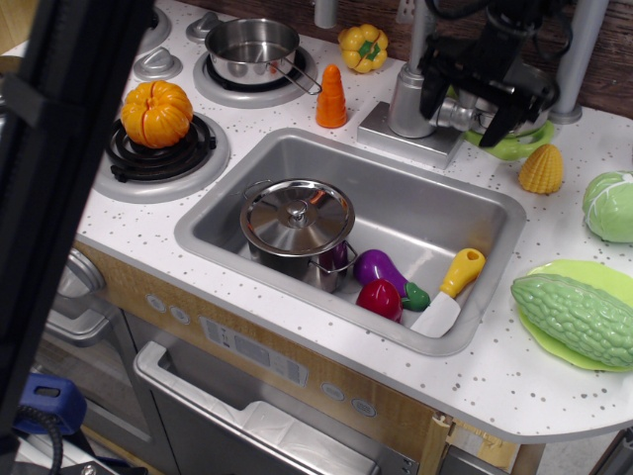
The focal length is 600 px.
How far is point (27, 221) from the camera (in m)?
0.167
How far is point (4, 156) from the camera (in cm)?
16.8
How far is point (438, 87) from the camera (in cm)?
47.6
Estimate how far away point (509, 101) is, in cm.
46.2
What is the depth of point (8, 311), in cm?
17.7
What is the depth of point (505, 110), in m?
0.459
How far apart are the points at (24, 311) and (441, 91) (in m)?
0.395
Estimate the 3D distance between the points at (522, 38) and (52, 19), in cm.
33.8
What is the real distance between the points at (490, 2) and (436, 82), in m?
0.073
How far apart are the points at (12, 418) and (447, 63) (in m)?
0.395
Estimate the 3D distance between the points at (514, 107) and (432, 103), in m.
0.067
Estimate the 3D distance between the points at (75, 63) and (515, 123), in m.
0.379
